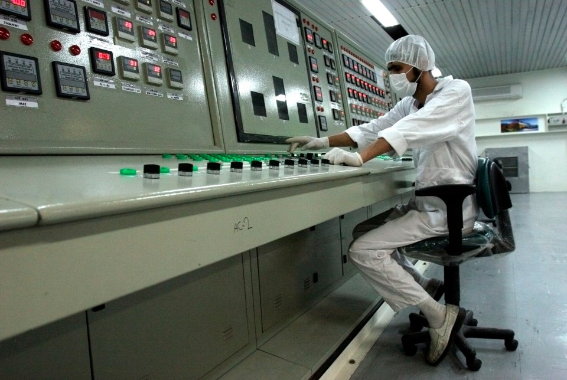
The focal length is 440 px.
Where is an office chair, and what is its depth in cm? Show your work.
Position in the image: (464, 251)
Edges: (468, 366), (482, 157)
Apparent span = sqrt((482 - 468)**2 + (366 - 157)**2) = 209 px
Actual span ~ 83.3 cm
Distance from the camera = focal length * actual span / apparent span = 440 * 83.3 / 209 = 175.4 cm
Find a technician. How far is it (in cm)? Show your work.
Position in the image: (434, 164)
Edges: (413, 37), (427, 360)
Apparent span = sqrt((427 - 413)**2 + (360 - 37)**2) = 323 px
Actual span ~ 135.9 cm
Distance from the camera = focal length * actual span / apparent span = 440 * 135.9 / 323 = 185.1 cm
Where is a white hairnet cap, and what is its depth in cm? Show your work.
Position in the image: (411, 52)
Edges: (388, 47), (434, 58)
Apparent span = sqrt((434 - 388)**2 + (58 - 47)**2) = 47 px
Actual span ~ 21.6 cm
Distance from the camera = focal length * actual span / apparent span = 440 * 21.6 / 47 = 202.2 cm
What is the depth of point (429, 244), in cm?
176.8
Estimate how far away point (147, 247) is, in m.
0.90
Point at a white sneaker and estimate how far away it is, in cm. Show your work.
Position in the image: (445, 334)
Edges: (429, 363), (459, 307)
Apparent span = sqrt((459 - 429)**2 + (363 - 307)**2) = 64 px
Actual span ~ 25.8 cm
Distance from the camera = focal length * actual span / apparent span = 440 * 25.8 / 64 = 177.4 cm
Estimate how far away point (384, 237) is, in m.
1.80
